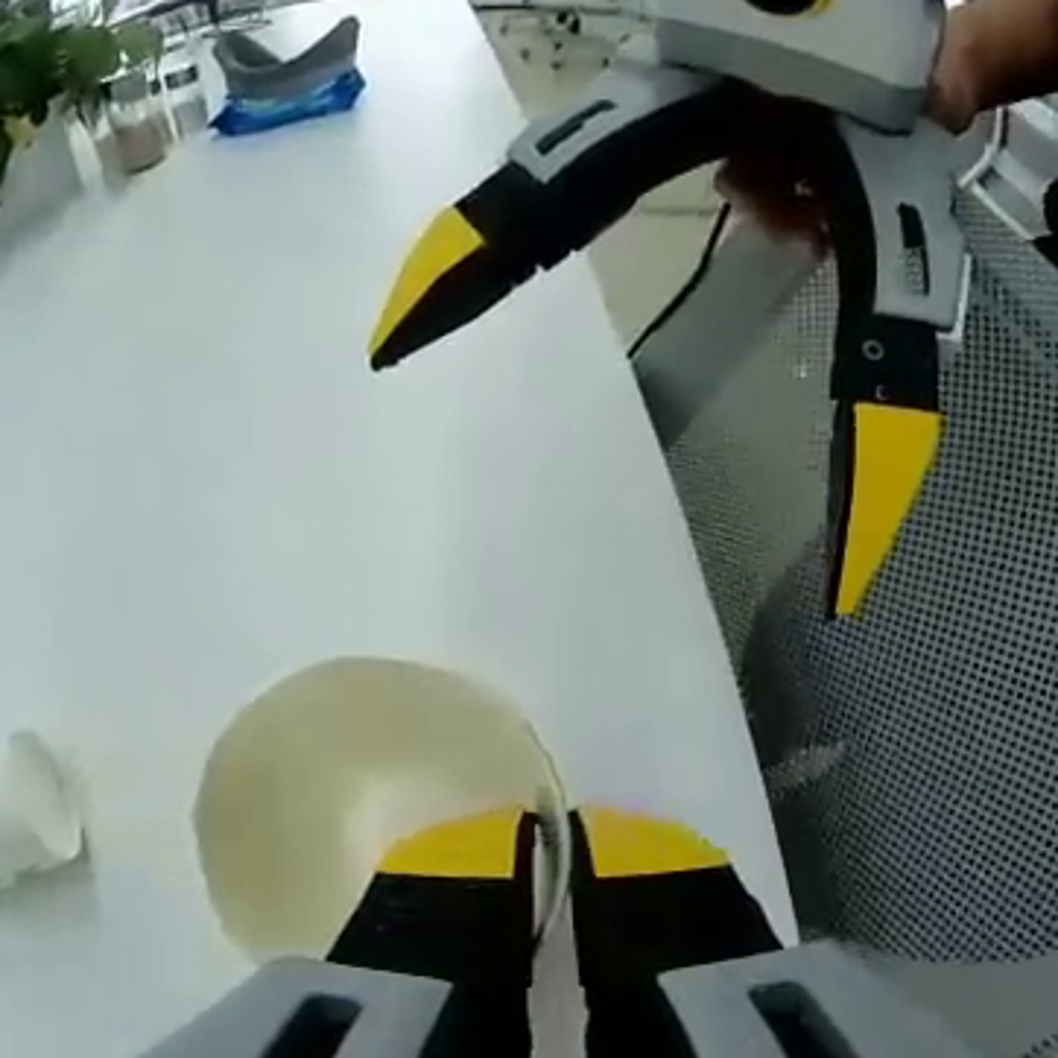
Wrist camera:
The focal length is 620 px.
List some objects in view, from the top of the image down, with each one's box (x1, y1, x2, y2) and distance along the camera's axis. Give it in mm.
gray curved object: [213, 15, 359, 99]; 488 mm
blue plastic packet: [210, 67, 365, 134]; 546 mm
glass jar: [108, 70, 170, 175]; 469 mm
white paper cup: [193, 658, 570, 962]; 113 mm

